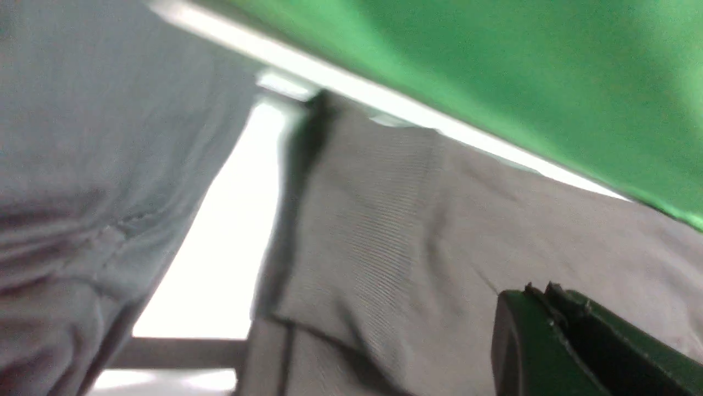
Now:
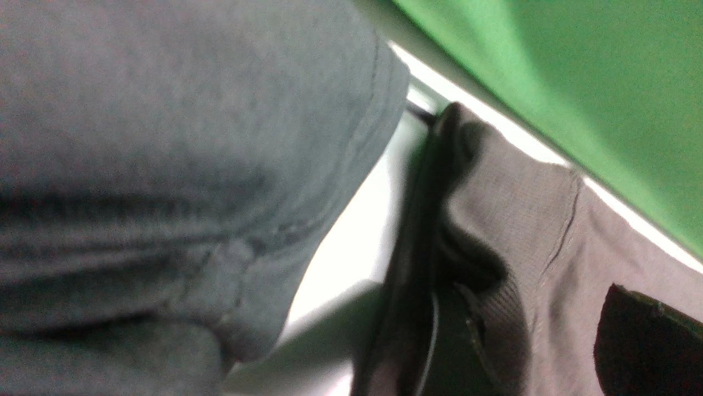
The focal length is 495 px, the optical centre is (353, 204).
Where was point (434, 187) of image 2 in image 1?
[303, 155]
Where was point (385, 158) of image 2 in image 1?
[260, 138]
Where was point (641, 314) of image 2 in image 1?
on the gripper
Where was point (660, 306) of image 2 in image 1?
on the gripper
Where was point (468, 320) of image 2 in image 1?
on the gripper
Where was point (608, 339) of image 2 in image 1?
on the gripper
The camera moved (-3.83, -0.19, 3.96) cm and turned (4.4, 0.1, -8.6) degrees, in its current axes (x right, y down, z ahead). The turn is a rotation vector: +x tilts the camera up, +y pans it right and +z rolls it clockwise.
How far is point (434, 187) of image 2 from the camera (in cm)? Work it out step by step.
In image 1: (303, 155)
Lens distortion: small
With the camera's turn undone = (303, 155) rotated by (-4.4, -0.1, 8.6) degrees = (307, 186)
Disparity in x = 307 - 434 = -127 px
Pixels from centre = 307 - 353 = -46 px
Depth = (focal length · move right - pixels from centre · move ahead) / disparity = (495 · (-3.83) - (-46) · 3.96) / (-127) = (-1895.85 - (-182.16)) / (-127) = -1713.69 / (-127) = 13.5 cm
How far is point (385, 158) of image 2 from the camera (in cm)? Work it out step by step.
In image 1: (260, 138)
Lens distortion: small
With the camera's turn undone = (260, 138) rotated by (-4.4, -0.1, 8.6) degrees = (268, 163)
Disparity in x = 268 - 385 = -117 px
Pixels from centre = 268 - 353 = -85 px
Depth = (focal length · move right - pixels from centre · move ahead) / disparity = (495 · (-3.83) - (-85) · 3.96) / (-117) = (-1895.85 - (-336.6)) / (-117) = -1559.25 / (-117) = 13.3 cm
